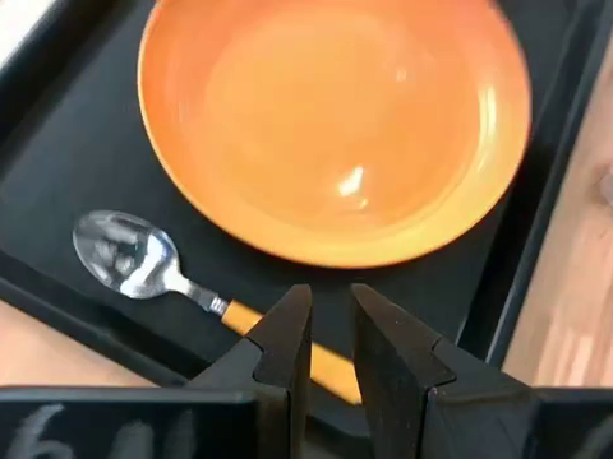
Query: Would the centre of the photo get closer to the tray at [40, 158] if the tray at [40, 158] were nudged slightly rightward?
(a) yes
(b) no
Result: a
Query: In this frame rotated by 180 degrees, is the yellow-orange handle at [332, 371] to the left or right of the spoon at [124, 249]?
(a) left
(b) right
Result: a
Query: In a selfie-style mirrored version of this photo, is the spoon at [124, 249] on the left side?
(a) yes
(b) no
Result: b
